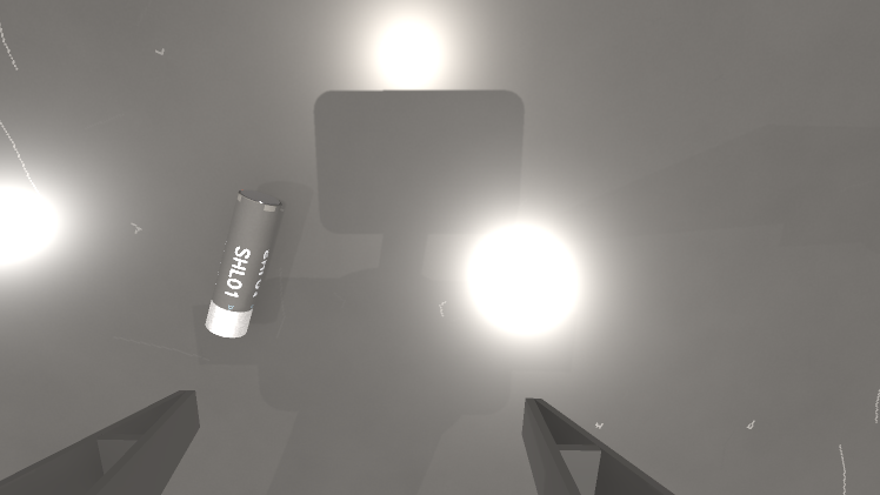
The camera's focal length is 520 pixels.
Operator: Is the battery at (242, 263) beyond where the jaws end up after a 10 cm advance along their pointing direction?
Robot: Nope.
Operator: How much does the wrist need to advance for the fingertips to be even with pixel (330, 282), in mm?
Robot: Close to 88 mm.
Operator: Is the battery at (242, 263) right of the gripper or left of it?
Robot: Left.
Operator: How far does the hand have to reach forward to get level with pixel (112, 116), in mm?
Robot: Approximately 88 mm.
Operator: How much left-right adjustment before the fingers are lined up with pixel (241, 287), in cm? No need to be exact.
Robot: 5 cm left, approximately.
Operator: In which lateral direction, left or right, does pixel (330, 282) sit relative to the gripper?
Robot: left
